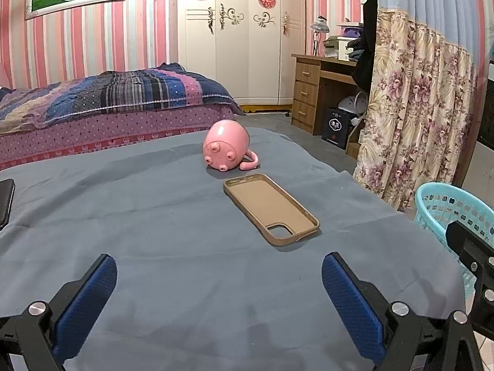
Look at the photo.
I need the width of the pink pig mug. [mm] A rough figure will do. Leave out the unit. 82
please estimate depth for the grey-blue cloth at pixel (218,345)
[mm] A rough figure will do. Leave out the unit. 176
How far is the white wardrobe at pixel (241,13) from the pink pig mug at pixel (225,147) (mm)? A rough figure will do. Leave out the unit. 2639
